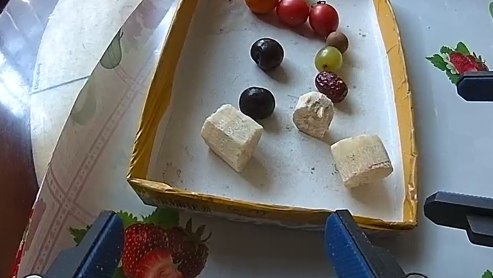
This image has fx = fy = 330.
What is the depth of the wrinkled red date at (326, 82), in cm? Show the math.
Real size ≈ 3.0 cm
Opposite edges: (316, 74), (345, 96)
Apparent size = sqrt((345 - 316)^2 + (96 - 74)^2) = 36 px
Distance = focal length * real size / apparent size = 330 * 3.0 / 36 = 27.5 cm
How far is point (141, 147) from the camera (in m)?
0.20
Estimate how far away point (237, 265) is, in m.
0.21
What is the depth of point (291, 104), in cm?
26.8
